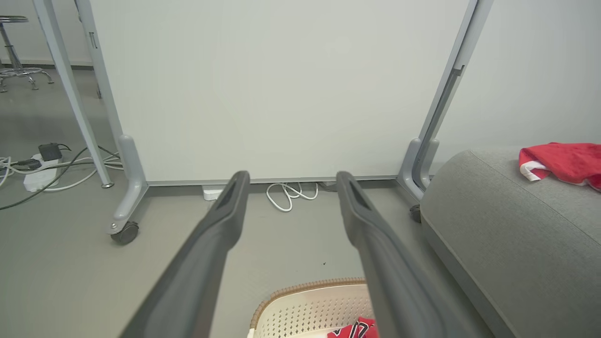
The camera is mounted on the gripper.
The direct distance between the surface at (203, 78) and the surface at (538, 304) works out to 0.829 m.
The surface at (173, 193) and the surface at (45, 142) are 0.810 m apart.
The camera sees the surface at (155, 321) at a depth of 0.050 m.
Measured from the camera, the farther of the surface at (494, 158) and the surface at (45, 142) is the surface at (45, 142).
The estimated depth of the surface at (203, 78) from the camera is 0.595 m.
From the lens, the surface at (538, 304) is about 0.352 m away.
